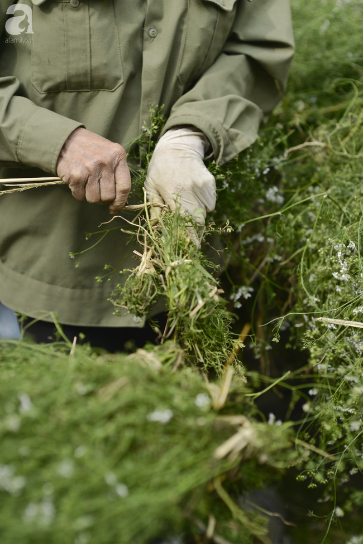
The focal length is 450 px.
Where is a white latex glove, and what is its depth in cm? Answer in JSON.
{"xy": [181, 173], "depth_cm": 60.3}
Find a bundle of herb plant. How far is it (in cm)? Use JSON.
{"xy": [178, 288], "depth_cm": 48.2}
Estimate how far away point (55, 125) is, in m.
0.578
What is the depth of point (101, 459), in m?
0.344
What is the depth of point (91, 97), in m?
0.632
